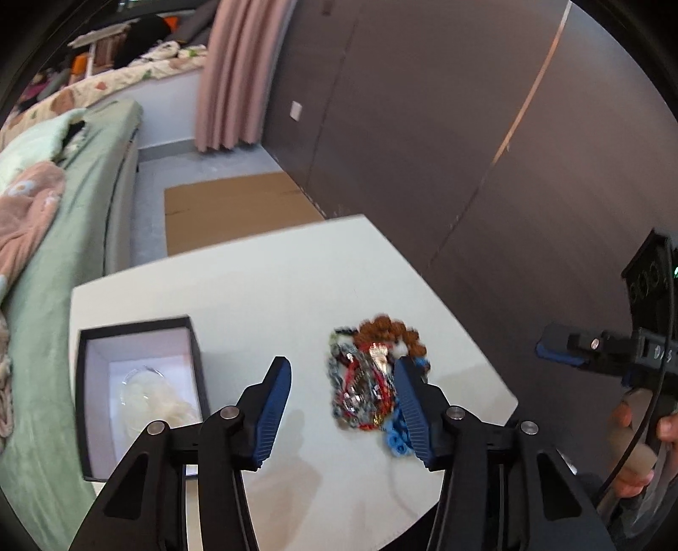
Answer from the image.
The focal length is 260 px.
> How distant is the white table located at (263, 280) from the surface at (172, 210)?
98.4cm.
> Report the depth difference of the surface at (172, 210) with respect to the white table located at (263, 280).
64.8cm.
> I'd like the distance from the camera to the surface at (359, 430).
20.9cm.
> How far is the surface at (274, 149) from where the picture was taken?
137.1cm.
> How far is the black box located at (195, 367) from where the picture was taken?
15.5cm.
> The dark wall located at (466, 127) is how far from the camera?
50.6cm.
> How far away does the surface at (215, 111) sit from the point where this was shot?
106.3cm.
